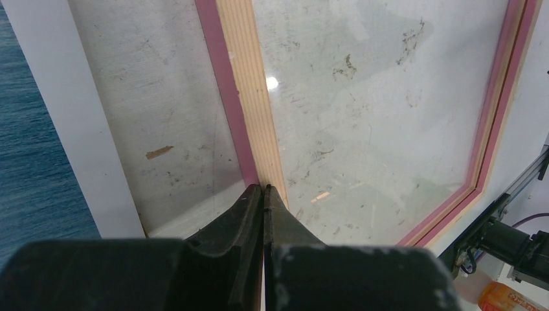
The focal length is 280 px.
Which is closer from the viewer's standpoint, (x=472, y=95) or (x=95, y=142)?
(x=95, y=142)

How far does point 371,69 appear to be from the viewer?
0.193 m

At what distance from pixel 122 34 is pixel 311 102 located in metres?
0.106

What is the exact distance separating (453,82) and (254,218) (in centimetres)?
26.3

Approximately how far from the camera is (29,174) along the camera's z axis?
10.0cm

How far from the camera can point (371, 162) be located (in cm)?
23.4

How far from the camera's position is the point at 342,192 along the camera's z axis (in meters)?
0.225

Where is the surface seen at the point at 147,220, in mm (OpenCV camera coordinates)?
(-62, 30, 137)

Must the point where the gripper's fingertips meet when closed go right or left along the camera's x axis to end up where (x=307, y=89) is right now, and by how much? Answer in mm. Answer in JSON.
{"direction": "right", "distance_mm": 26}

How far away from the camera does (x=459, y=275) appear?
1.872 feet

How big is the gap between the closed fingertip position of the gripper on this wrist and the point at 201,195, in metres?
0.034

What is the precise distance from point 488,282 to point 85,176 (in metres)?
1.067

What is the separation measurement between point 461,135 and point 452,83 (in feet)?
0.284

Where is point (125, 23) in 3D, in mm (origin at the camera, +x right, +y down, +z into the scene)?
(-55, -51, 104)

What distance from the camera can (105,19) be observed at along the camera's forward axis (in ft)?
0.329

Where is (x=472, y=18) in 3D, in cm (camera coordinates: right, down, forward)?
(17.7, -12.4, 24.5)

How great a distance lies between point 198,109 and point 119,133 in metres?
0.036

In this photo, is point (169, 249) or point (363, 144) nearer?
point (169, 249)

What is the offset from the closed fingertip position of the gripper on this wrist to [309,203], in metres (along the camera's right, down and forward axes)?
(0.032, 0.016, 0.057)

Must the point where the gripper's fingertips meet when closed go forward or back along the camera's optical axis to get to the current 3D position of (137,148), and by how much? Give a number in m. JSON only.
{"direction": "back", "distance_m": 0.027}

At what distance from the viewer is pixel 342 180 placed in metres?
0.220

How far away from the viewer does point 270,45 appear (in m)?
0.142

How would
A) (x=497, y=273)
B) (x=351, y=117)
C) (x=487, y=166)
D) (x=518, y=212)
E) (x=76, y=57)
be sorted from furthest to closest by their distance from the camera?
(x=497, y=273) > (x=518, y=212) > (x=487, y=166) > (x=351, y=117) > (x=76, y=57)

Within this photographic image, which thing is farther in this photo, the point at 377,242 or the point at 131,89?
the point at 377,242

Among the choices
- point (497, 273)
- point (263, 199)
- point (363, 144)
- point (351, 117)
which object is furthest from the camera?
point (497, 273)

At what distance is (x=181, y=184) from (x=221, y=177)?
0.022 m

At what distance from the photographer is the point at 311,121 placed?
0.178 meters
